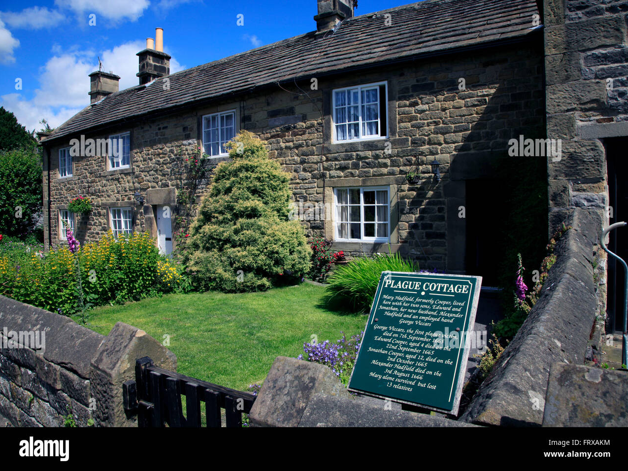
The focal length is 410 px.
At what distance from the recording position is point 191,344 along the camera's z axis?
6.04 m

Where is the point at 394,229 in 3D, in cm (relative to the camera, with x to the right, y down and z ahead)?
(192, -15, 975)

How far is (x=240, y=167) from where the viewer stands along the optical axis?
1049 centimetres

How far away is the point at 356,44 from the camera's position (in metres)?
11.1

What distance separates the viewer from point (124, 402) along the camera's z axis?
131 inches

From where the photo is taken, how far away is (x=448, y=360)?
282 cm

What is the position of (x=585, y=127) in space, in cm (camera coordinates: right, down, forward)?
(361, -143, 544)

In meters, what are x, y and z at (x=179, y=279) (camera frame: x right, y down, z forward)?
(-3.29, 1.06, 9.99)

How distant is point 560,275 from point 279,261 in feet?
22.7

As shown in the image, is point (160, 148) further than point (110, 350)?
Yes

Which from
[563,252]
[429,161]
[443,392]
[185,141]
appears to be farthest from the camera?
[185,141]

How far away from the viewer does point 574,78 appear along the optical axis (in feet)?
18.0

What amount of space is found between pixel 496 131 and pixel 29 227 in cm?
2449

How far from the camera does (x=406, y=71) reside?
376 inches

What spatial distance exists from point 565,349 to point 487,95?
24.1 feet

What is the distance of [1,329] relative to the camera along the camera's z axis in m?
4.47

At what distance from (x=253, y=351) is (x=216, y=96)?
9.20 meters

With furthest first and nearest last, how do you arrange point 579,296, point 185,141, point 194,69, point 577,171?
point 194,69 → point 185,141 → point 577,171 → point 579,296

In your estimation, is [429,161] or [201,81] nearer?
[429,161]

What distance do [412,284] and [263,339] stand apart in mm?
3391

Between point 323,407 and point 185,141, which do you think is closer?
point 323,407

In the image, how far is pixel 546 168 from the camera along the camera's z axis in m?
5.81

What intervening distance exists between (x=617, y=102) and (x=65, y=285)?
9.41m
